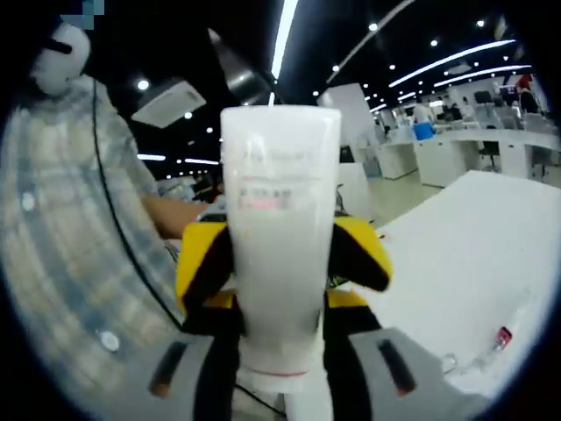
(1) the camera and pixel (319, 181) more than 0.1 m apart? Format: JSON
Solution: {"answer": false}
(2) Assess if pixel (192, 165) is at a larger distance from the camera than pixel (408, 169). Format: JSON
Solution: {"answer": true}
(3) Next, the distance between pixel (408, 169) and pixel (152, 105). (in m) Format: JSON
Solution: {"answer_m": 4.56}
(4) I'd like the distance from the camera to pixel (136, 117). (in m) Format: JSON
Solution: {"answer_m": 1.75}
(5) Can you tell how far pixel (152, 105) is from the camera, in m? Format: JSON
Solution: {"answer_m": 1.75}
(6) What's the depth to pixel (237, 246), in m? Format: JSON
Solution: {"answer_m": 0.07}
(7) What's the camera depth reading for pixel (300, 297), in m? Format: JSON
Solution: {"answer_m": 0.08}
